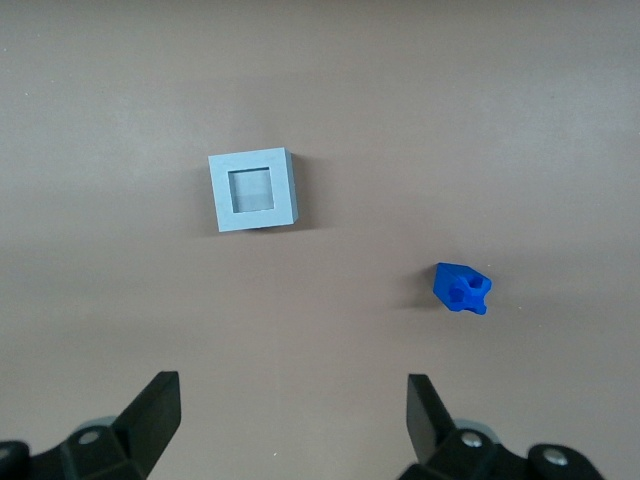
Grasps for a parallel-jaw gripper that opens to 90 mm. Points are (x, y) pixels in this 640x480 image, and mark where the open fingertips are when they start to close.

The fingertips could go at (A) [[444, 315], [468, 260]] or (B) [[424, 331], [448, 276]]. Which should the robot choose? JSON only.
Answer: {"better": "A", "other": "finger_hits_object"}

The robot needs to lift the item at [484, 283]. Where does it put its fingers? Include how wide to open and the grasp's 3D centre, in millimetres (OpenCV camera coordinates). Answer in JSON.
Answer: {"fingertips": [[432, 295], [495, 281]], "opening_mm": 82, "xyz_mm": [178, 61, 490]}

